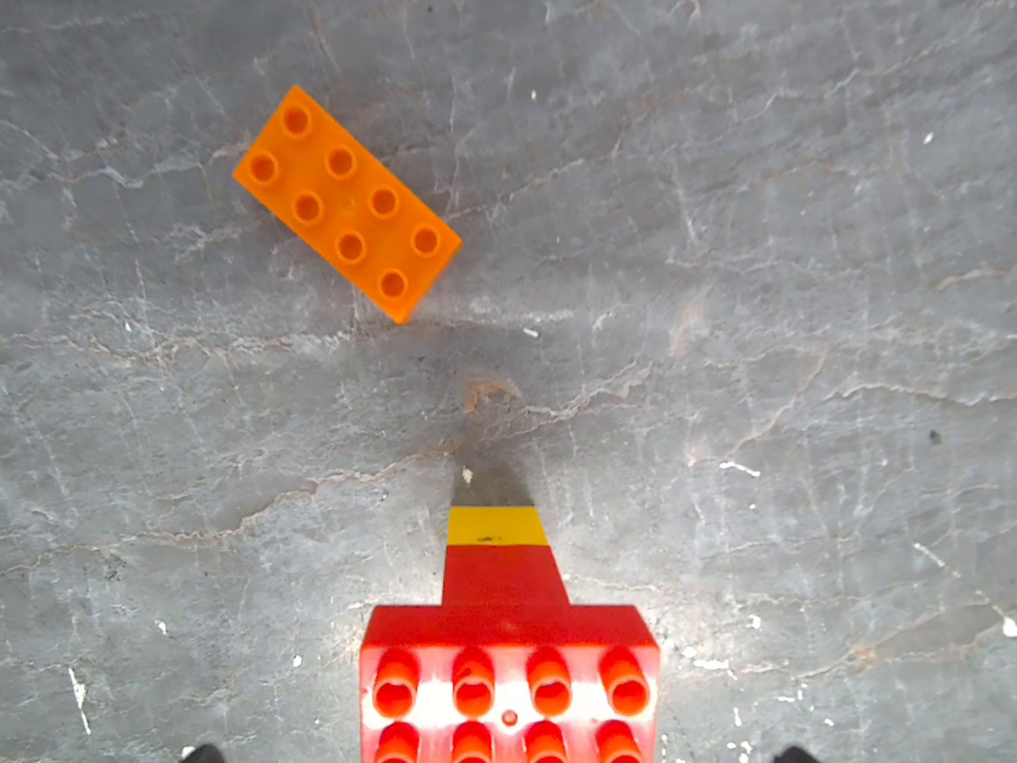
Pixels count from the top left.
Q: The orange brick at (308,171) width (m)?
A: 0.03 metres
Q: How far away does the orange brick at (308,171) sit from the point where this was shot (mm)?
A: 177 millimetres
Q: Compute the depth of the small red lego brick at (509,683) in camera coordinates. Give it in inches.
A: 5 inches
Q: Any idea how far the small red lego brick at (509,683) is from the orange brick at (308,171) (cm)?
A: 15 centimetres
